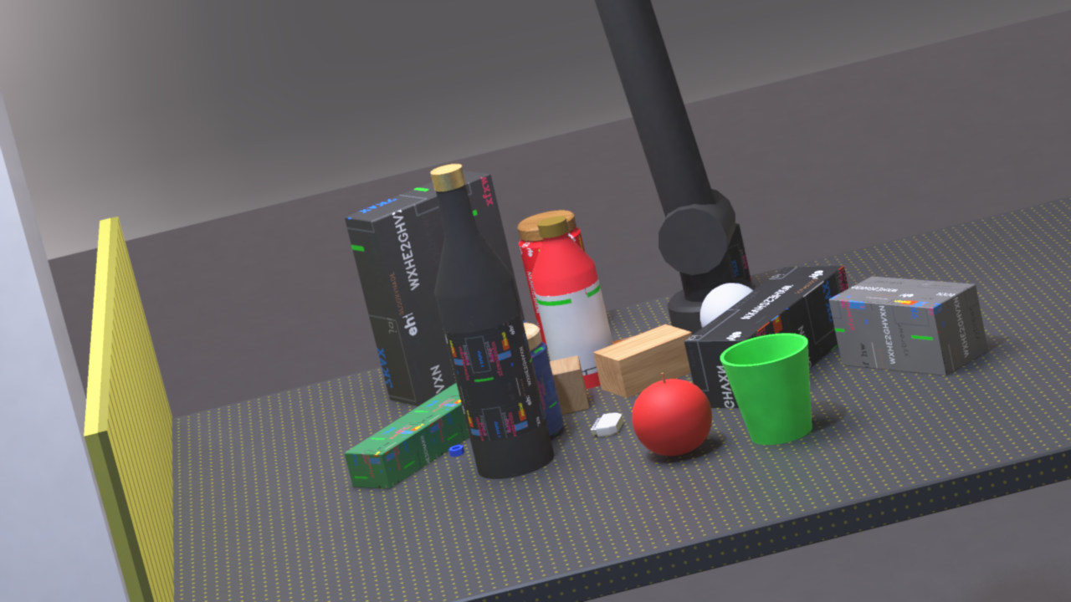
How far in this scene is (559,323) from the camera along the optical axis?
3.313 metres

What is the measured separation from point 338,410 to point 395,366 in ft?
0.284

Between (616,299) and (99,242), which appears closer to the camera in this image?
(99,242)

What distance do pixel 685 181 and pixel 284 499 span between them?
0.537 metres

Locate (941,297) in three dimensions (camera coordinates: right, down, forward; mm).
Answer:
(389, -4, 3129)

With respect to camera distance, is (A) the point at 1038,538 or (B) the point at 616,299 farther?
(B) the point at 616,299

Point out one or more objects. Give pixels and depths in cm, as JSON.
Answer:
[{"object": "block", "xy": [643, 360], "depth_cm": 327.7}, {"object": "box", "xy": [909, 325], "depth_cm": 313.6}]

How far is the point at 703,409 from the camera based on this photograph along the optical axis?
3055 millimetres

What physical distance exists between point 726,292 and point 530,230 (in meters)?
0.242

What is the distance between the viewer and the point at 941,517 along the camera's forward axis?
4.976m

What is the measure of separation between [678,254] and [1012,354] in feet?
1.333

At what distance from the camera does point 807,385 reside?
304.7 cm

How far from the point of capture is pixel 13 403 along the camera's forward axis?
168.56 inches

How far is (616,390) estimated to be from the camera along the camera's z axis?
10.794ft

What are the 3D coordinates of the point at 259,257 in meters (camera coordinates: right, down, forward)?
(-0.623, -0.099, 7.378)

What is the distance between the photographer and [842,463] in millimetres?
2961

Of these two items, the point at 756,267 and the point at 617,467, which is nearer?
the point at 617,467

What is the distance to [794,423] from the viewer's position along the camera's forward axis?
3.042 metres
